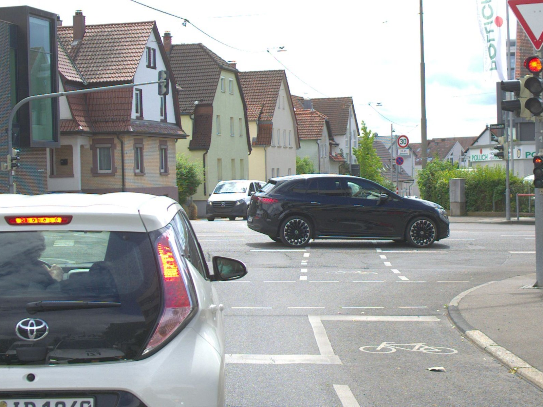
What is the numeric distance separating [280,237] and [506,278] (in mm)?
8174

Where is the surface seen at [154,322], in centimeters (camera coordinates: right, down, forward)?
(-48, 49, 480)

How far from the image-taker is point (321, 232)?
1061 inches

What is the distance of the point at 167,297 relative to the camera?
16.1 ft

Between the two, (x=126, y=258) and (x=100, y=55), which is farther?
(x=100, y=55)

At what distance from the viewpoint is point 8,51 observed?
49.8 meters

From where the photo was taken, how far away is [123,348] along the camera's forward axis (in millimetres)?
4871

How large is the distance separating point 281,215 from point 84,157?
35595 mm

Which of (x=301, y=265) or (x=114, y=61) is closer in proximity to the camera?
(x=301, y=265)

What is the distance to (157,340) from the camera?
4.90m

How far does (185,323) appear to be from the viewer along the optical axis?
4969mm

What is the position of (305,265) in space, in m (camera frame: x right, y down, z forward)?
(0.64, 1.16, 21.94)

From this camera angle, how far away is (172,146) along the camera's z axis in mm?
66982

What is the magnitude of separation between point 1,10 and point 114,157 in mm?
13082

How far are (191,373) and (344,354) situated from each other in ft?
19.3

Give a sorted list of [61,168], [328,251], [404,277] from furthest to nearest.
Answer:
[61,168] → [328,251] → [404,277]

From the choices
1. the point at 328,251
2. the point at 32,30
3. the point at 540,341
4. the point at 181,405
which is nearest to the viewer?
the point at 181,405

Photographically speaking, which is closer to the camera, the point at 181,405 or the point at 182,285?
the point at 181,405

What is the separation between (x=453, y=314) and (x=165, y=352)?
9660 millimetres

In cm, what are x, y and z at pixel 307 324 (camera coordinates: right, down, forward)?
(40, 132, 1278)

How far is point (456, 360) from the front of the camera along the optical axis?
10.4m

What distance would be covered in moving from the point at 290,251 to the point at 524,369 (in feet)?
53.3

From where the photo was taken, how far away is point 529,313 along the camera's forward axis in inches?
519
